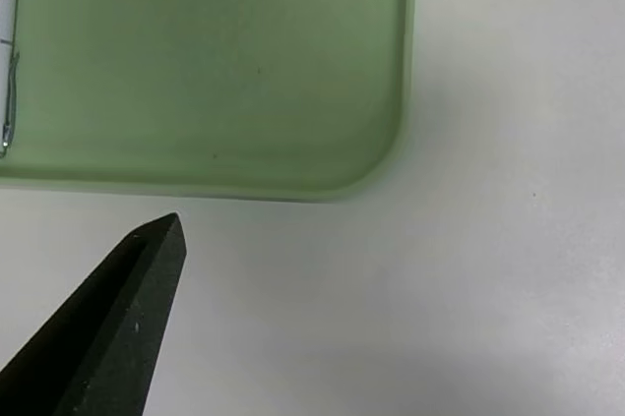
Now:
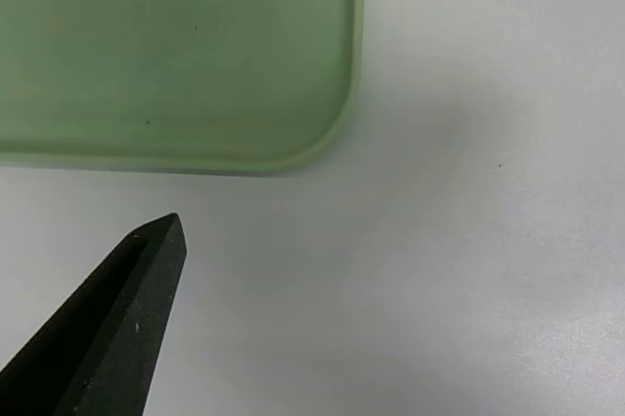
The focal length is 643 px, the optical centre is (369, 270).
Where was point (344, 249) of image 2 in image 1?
[391, 268]
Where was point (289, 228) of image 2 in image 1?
[341, 249]
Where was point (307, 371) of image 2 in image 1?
[356, 378]
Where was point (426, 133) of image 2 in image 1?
[466, 164]
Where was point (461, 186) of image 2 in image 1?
[497, 212]
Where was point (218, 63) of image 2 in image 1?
[278, 101]
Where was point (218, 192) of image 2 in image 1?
[277, 216]
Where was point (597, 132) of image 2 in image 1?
[622, 163]
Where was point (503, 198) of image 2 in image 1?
[535, 223]
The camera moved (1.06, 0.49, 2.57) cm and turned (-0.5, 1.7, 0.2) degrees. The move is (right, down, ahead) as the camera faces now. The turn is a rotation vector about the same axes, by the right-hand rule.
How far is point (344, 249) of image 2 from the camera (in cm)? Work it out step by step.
Match in image 1: (391, 268)
Lens distortion: small
With the camera's turn undone = (391, 268) rotated by (0.5, -1.7, -0.2) degrees = (372, 262)
Disparity in x = 372 − 344 = 28 px
Pixels from centre = 372 − 369 = 3 px
Depth = (focal length × move right − pixels from centre × move ahead) ÷ disparity = (643 × 1.06 − 3 × 2.57) ÷ 28 = (681.58 − 7.71) ÷ 28 = 673.87 ÷ 28 = 24.1 cm
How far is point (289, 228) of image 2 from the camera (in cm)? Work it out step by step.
Match in image 1: (341, 249)
Lens distortion: small
With the camera's turn undone = (341, 249) rotated by (0.5, -1.7, -0.2) degrees = (322, 243)
Disparity in x = 322 − 289 = 33 px
Pixels from centre = 322 − 369 = -47 px
Depth = (focal length × move right − pixels from centre × move ahead) ÷ disparity = (643 × 1.06 − (-47) × 2.57) ÷ 33 = (681.58 − (-120.79)) ÷ 33 = 802.37 ÷ 33 = 24.3 cm
